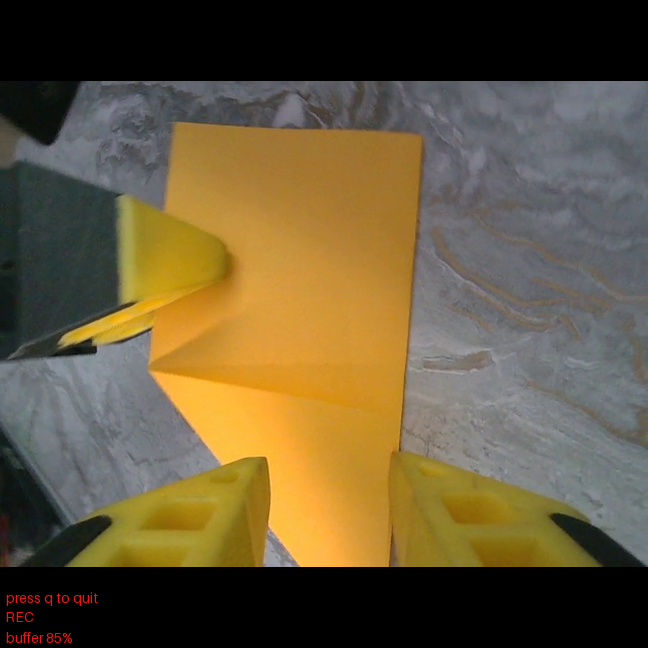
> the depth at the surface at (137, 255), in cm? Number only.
12.4
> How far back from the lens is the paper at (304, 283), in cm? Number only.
15.5
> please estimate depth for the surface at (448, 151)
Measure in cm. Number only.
14.6
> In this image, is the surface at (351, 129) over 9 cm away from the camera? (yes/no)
Yes.
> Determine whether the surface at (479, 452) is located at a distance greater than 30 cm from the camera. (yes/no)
No.
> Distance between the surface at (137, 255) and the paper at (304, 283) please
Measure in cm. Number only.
6.0
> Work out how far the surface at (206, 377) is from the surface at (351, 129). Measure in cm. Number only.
12.4
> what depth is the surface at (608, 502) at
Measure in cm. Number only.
10.8
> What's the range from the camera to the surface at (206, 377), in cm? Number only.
15.4
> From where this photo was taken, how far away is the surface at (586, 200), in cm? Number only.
11.8
